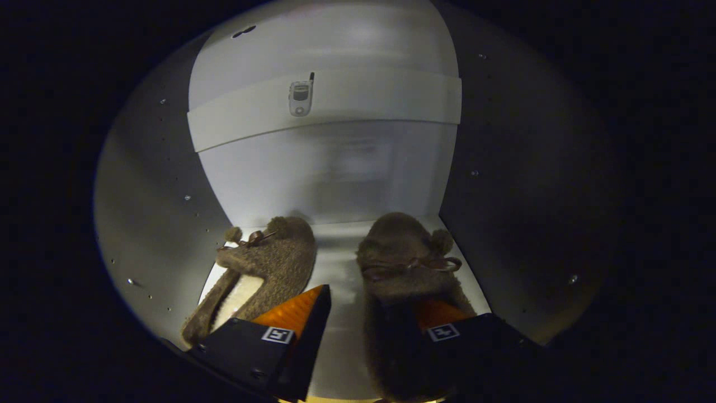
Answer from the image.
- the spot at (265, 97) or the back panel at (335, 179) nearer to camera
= spot at (265, 97)
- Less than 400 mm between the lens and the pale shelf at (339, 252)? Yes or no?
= Yes.
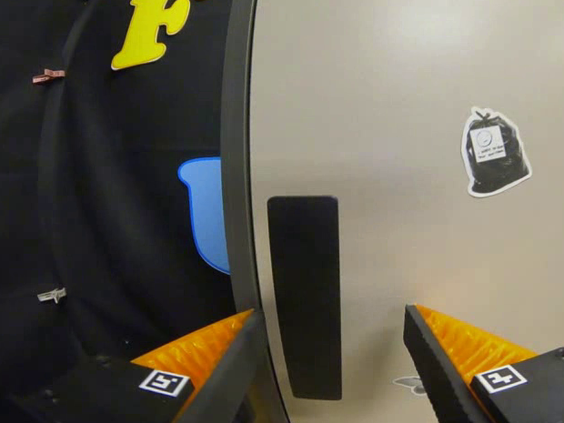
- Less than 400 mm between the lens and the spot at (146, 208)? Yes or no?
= No.
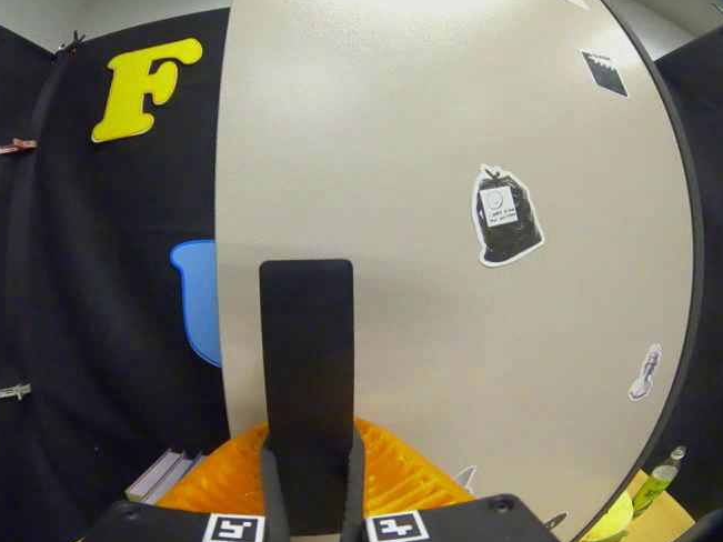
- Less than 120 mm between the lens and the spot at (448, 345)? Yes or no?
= No.
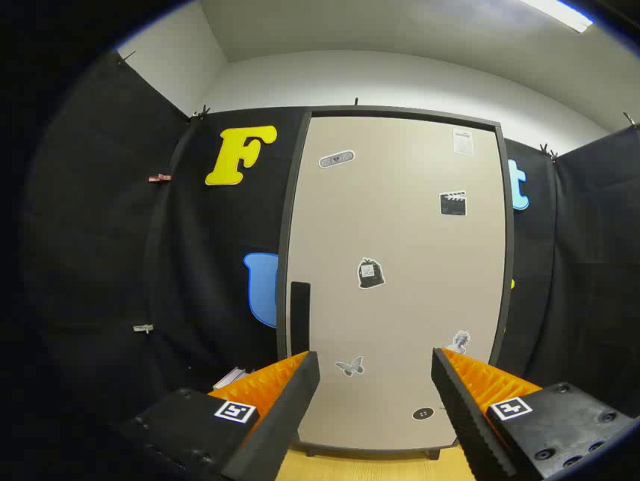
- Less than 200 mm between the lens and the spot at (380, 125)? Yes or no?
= No.
